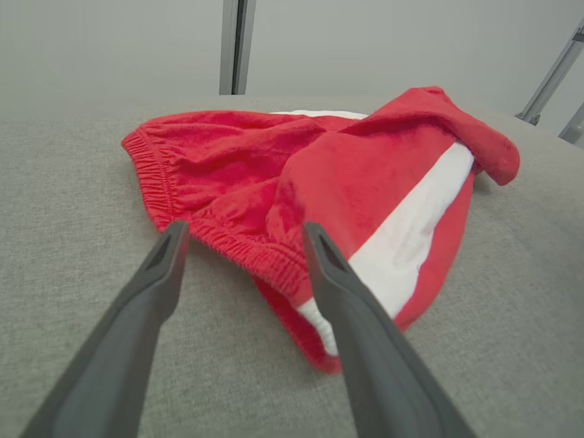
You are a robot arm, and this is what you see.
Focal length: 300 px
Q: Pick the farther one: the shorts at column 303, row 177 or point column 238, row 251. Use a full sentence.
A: Seen from the camera, of the shorts at column 303, row 177 and point column 238, row 251 the further one is the shorts at column 303, row 177.
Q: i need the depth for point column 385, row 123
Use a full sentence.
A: The range from the camera to point column 385, row 123 is 248 mm.
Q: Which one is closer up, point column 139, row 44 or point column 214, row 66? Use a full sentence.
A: For point column 139, row 44 versus point column 214, row 66, closer to the camera is point column 139, row 44.
